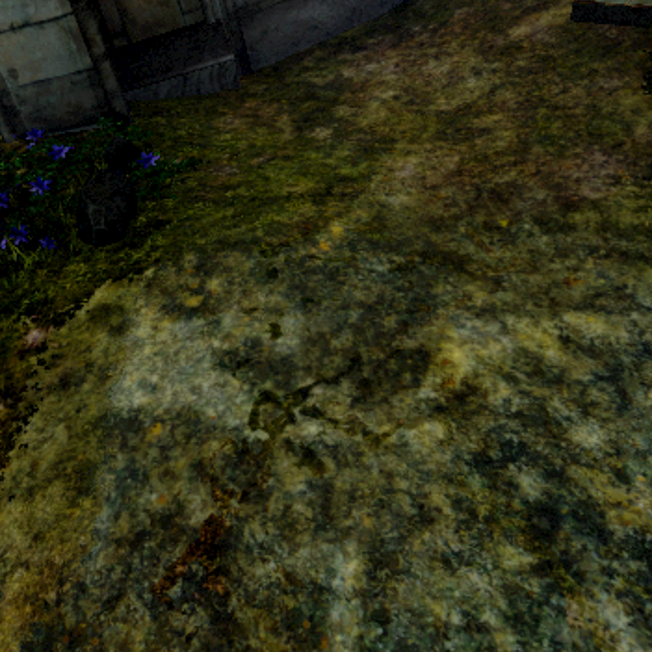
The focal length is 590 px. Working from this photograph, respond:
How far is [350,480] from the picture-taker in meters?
2.15

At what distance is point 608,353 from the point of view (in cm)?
252

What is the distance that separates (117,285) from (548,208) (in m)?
2.19

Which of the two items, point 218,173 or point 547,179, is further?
point 218,173

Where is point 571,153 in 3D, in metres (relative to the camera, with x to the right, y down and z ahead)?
(1.31, -0.96, 3.39)

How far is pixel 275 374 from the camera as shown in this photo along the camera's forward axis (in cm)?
245

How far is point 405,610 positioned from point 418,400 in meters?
0.71

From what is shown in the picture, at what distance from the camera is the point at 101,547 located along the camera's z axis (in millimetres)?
2078

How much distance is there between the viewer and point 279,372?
8.07 feet

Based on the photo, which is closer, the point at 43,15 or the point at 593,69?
the point at 43,15

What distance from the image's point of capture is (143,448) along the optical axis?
2.29m

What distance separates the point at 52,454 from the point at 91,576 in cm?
53

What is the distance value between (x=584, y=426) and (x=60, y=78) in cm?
371

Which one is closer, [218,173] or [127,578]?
[127,578]

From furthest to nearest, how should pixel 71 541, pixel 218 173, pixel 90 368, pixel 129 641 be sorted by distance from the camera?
pixel 218 173
pixel 90 368
pixel 71 541
pixel 129 641

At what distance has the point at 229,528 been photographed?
2081mm

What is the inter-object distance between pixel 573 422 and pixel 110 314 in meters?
1.95

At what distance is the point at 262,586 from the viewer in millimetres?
1965

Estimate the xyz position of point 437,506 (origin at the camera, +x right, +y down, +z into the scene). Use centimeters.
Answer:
(33, 55, 210)

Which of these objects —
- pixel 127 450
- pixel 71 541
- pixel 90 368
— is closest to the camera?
pixel 71 541

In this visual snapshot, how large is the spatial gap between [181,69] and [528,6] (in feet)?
8.90

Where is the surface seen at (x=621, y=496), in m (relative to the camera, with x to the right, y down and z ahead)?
(0.88, 0.50, 2.13)

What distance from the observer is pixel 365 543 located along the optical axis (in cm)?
202
